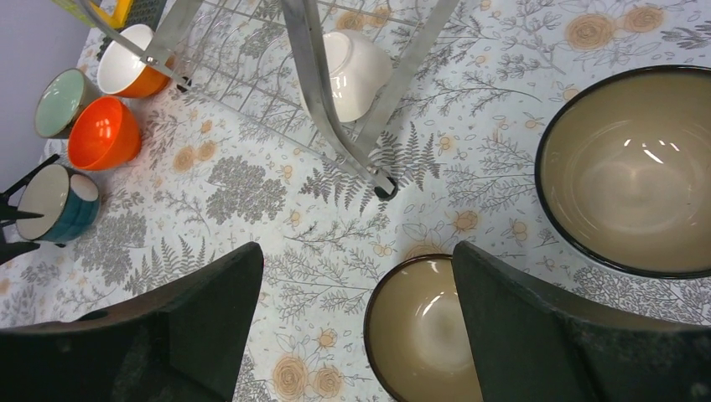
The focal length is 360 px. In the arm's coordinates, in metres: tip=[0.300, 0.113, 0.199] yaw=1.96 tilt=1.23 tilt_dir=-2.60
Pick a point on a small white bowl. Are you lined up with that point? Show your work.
Small white bowl: pixel (359, 62)
Spot straight below the gripper: (443, 287)
Gap right in the image ≈ -0.045 m
Gap up in the image ≈ 0.191 m
Image right, in the arm's axes = (cos(yaw), sin(yaw)) = (cos(1.96), sin(1.96)) = (-0.379, 0.925)
Image up, in the arm's axes = (-sin(yaw), cos(yaw)) = (-0.925, -0.379)
Move = gap right × image right + gap up × image up = -0.045 × (-0.379, 0.925) + 0.191 × (-0.925, -0.379) = (-0.160, -0.114) m
Target = tip + move = (0.300, 0.113) + (-0.160, -0.114) = (0.140, -0.001) m
Distance to move = √((-0.160)² + (-0.114)²) = 0.196 m
Lined up (within 0.02 m)? 0.196 ≥ 0.02, so no
